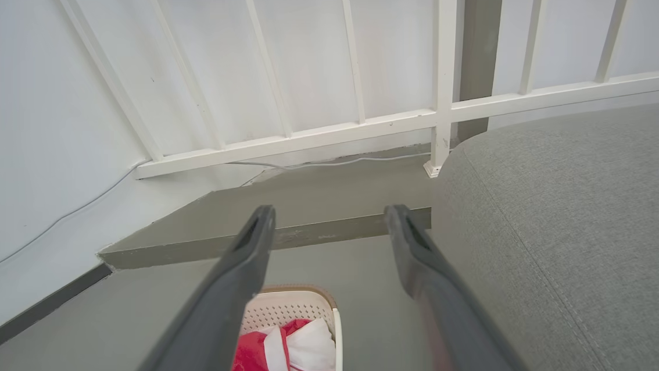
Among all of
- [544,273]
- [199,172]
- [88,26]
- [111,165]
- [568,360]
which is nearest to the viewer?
[568,360]

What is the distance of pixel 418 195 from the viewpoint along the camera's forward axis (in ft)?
2.41

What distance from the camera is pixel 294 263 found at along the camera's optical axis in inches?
28.22

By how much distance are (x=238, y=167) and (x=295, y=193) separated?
0.28 m

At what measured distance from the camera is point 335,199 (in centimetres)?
79.0

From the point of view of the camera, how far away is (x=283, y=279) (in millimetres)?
680

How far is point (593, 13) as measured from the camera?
0.67 metres

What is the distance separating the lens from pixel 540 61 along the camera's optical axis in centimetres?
72.1

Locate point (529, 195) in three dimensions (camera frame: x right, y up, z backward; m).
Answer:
(0.214, -0.010, -0.306)

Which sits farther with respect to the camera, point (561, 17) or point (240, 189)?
point (240, 189)

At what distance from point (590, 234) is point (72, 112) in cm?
96.4

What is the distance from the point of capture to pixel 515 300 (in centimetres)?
25.9

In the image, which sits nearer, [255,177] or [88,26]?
[88,26]

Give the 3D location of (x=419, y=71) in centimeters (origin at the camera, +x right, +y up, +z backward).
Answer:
(27.8, 35.1, -88.6)

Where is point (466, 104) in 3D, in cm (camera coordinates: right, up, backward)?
(33.6, 19.7, -70.2)

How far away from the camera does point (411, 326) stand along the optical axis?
52.9 centimetres

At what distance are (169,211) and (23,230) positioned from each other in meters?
0.35

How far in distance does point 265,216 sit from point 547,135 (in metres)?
0.42

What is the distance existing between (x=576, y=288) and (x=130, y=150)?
36.92 inches

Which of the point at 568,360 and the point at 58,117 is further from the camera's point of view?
the point at 58,117

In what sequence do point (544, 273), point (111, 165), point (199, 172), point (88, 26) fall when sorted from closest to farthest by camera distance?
point (544, 273) → point (88, 26) → point (111, 165) → point (199, 172)

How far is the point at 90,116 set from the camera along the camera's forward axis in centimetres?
67.8

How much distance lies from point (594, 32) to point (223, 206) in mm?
1091
